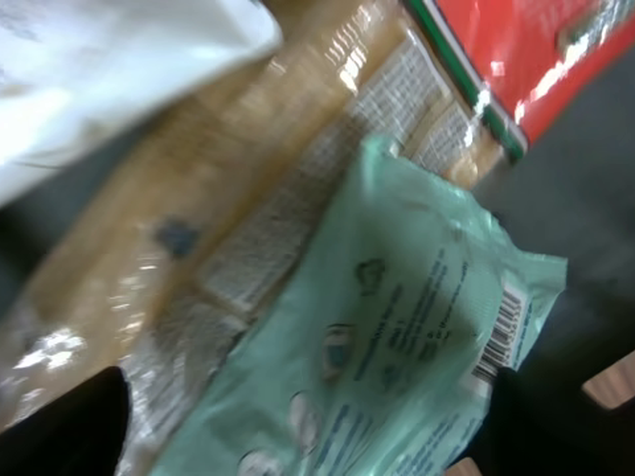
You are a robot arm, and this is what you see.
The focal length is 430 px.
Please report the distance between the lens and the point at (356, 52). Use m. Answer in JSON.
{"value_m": 0.095}
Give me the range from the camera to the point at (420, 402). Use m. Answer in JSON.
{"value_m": 0.097}
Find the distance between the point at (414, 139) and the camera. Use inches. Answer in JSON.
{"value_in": 4.0}
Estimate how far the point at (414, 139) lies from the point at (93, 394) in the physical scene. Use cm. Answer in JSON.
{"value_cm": 8.7}
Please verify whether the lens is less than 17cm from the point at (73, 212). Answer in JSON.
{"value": true}
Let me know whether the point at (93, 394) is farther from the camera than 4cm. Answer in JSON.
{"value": true}
